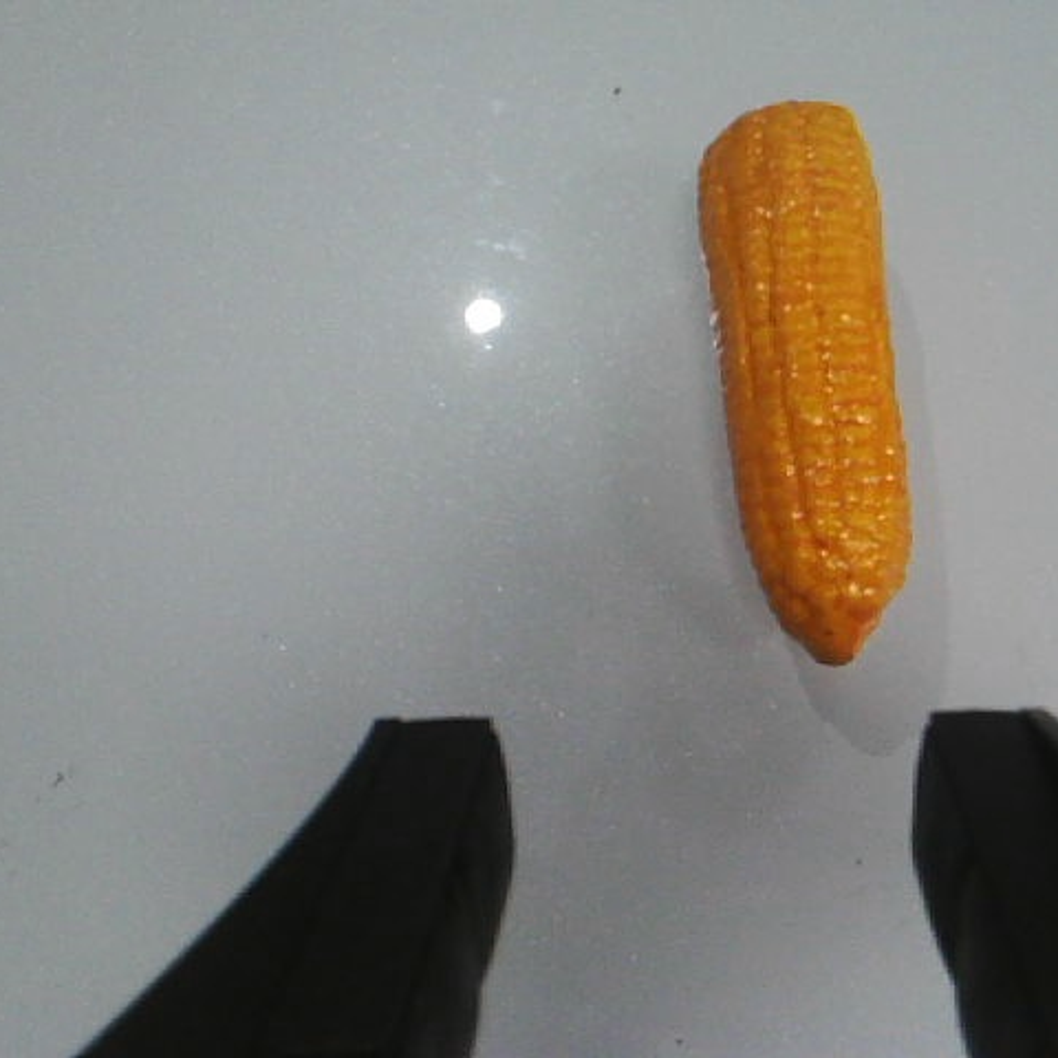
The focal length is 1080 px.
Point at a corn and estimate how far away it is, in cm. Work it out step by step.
Pixel: (787, 197)
Endpoints: (777, 105), (837, 662)
Size in the image = √((837 − 777)² + (662 − 105)²) = 560 px
True size ≈ 13.2 cm
Depth = focal length × true size / size in the image = 1080 × 13.2 / 560 = 25.5 cm
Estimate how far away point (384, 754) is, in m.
0.105
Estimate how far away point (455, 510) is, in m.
0.277
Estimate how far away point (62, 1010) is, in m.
0.242
